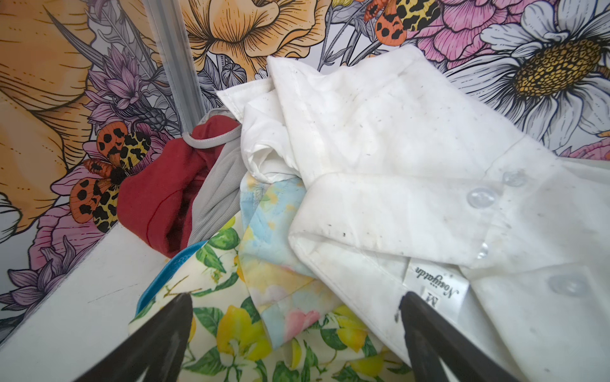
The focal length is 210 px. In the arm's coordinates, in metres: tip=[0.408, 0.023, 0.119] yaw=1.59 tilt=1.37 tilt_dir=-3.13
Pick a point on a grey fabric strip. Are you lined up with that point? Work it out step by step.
Grey fabric strip: at (218, 185)
Going straight down, the gripper lands at: (294, 351)
Offset right in the picture ≈ -0.071 m
Offset up in the picture ≈ 0.115 m
Picture right, in the arm's axes = (cos(yaw), sin(yaw)) = (cos(1.59), sin(1.59)) = (-0.019, 1.000)
Picture up, in the arm's axes = (-sin(yaw), cos(yaw)) = (-1.000, -0.019)
Move = offset right × picture right + offset up × picture up = -0.071 × (-0.019, 1.000) + 0.115 × (-1.000, -0.019) = (-0.114, -0.073) m
Goal = tip + move = (0.408, 0.023) + (-0.114, -0.073) = (0.294, -0.050) m
Distance to move = √((-0.114)² + (-0.073)²) = 0.135 m
Lined up (within 0.02 m)? 0.135 ≥ 0.02, so no
